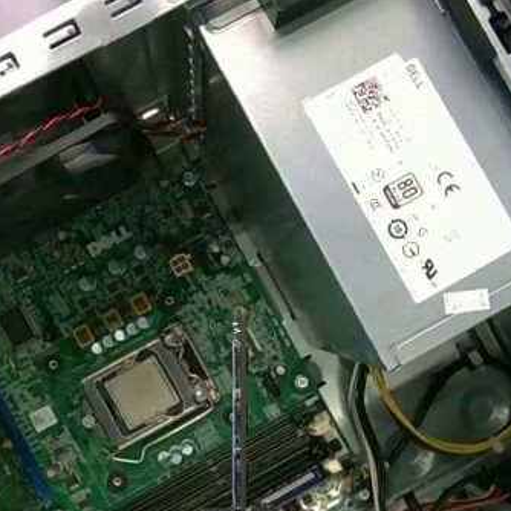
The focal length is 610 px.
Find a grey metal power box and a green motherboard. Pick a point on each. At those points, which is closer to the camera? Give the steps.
Grey metal power box: at (392, 187), depth ≈ 20.5 cm
Green motherboard: at (69, 363), depth ≈ 34.3 cm
Depths: 20.5 < 34.3
Closer to the camera: grey metal power box
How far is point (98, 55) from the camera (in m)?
0.198
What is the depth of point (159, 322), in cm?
34.3
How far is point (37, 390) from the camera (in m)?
0.343
